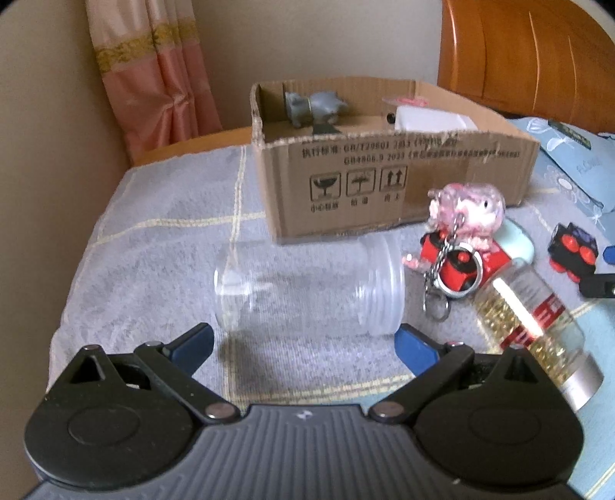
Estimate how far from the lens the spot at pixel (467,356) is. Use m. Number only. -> 0.081
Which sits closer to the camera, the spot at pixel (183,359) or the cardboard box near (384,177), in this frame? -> spot at pixel (183,359)
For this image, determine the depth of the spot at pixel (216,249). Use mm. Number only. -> 210
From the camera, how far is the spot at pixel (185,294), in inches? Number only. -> 7.1
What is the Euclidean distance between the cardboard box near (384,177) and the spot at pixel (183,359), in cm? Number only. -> 16.1
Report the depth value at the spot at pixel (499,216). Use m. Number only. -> 0.153
